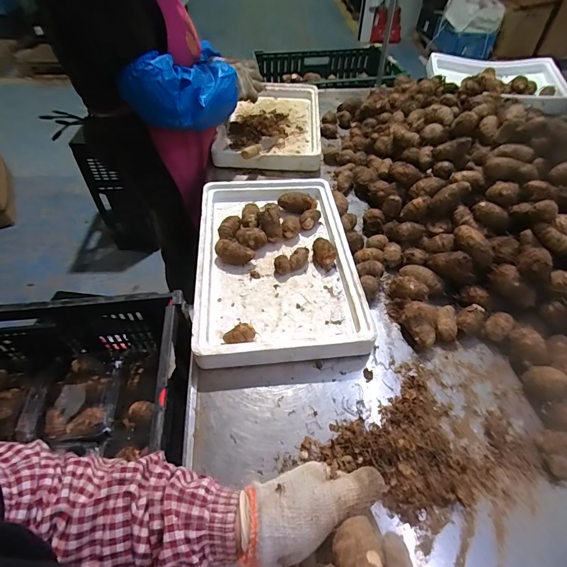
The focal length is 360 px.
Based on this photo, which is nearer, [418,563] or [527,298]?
[418,563]

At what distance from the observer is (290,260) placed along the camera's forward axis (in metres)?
0.701

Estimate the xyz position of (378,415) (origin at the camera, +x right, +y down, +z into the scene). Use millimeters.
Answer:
(144, 201, 543)

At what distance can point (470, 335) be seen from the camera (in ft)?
2.121

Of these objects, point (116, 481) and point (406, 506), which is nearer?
point (116, 481)

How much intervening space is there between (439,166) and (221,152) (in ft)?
1.822

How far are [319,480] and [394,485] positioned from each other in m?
0.218

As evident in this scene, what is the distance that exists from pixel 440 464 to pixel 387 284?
0.342 metres

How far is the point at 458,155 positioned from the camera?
0.813 meters

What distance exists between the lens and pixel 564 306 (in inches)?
23.58

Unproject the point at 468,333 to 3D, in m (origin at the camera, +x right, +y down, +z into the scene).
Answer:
(0.333, 0.089, 0.642)

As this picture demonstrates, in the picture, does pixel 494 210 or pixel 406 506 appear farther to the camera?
pixel 494 210

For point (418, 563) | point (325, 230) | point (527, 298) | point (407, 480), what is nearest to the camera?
point (418, 563)

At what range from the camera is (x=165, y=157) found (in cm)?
97.7

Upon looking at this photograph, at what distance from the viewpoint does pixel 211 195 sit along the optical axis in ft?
2.776

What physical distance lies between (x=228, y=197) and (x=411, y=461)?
0.666 m

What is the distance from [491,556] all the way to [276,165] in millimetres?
900

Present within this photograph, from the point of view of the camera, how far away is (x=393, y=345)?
62.8 centimetres

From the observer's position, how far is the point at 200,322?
1.964 ft

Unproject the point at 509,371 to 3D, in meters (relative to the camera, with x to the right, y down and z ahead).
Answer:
(0.375, 0.145, 0.592)

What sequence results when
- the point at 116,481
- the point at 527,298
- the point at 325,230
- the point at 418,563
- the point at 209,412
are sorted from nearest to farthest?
the point at 116,481 → the point at 418,563 → the point at 209,412 → the point at 527,298 → the point at 325,230

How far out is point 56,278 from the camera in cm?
188.9

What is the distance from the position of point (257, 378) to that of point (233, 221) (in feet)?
1.158
